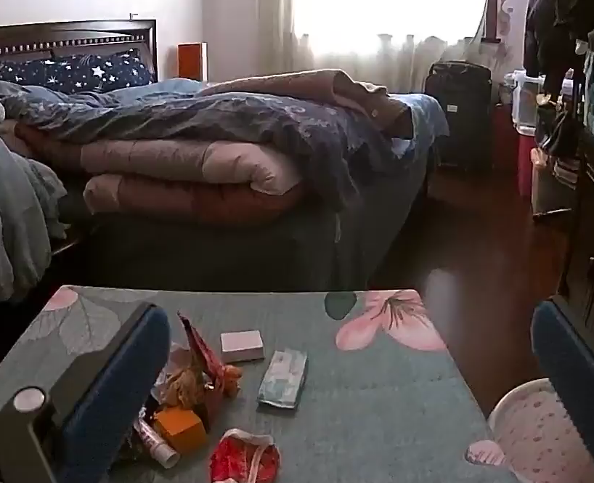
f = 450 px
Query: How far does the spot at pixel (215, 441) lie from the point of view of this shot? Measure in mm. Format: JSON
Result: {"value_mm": 408}
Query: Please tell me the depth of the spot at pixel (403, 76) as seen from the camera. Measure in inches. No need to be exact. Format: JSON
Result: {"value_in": 119}
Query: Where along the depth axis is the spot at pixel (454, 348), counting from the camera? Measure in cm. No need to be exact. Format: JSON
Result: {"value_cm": 132}
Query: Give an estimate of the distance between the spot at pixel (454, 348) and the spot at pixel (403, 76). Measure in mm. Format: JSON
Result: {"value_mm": 2320}
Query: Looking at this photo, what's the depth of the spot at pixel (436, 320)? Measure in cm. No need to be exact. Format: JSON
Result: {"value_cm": 146}
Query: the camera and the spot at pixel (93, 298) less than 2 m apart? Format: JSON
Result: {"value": true}
